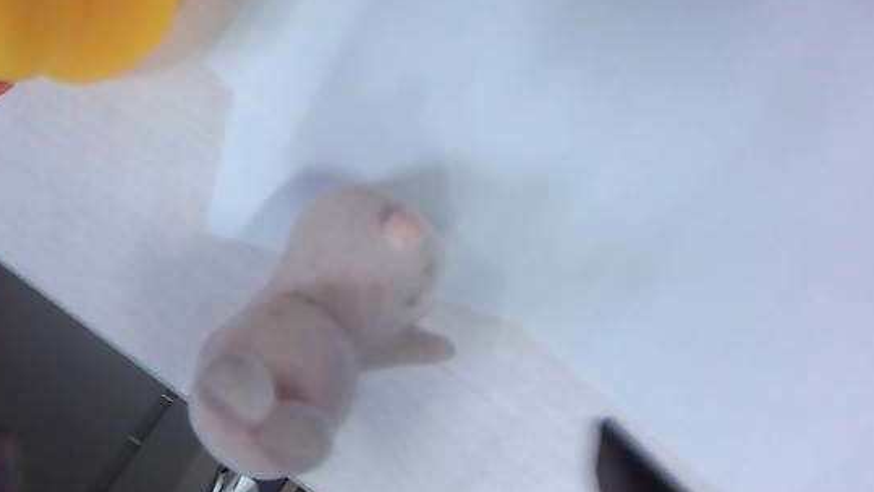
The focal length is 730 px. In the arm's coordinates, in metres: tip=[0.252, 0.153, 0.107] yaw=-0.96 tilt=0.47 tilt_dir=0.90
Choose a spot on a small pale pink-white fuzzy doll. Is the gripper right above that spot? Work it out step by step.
Small pale pink-white fuzzy doll: at (347, 293)
Where the gripper would land: (360, 329)
Gap right in the image ≈ -0.004 m
Gap up in the image ≈ 0.005 m
Image right, in the arm's axes = (cos(yaw), sin(yaw)) = (cos(-0.96), sin(-0.96)) = (0.574, -0.819)
Image up, in the arm's axes = (-sin(yaw), cos(yaw)) = (0.819, 0.574)
Move = gap right × image right + gap up × image up = -0.004 × (0.574, -0.819) + 0.005 × (0.819, 0.574) = (0.002, 0.006) m
New position = tip + move = (0.252, 0.153) + (0.002, 0.006) = (0.254, 0.159) m
Length of the move = √(0.002² + 0.006²) = 0.006 m
Lined up (within 0.02 m)? 0.006 < 0.02, so yes
